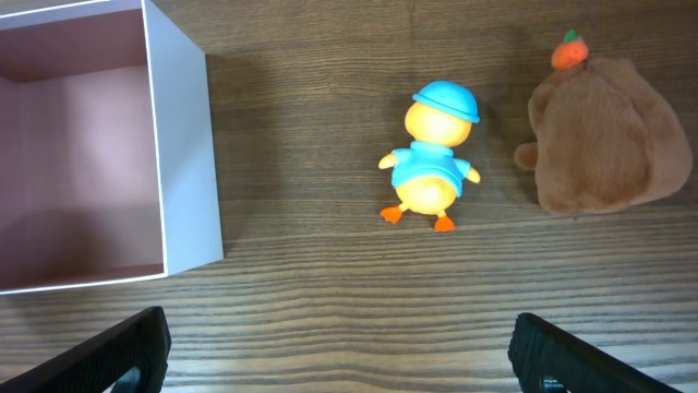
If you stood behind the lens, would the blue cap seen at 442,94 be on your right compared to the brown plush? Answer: no
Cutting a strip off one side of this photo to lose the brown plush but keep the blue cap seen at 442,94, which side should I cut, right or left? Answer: right
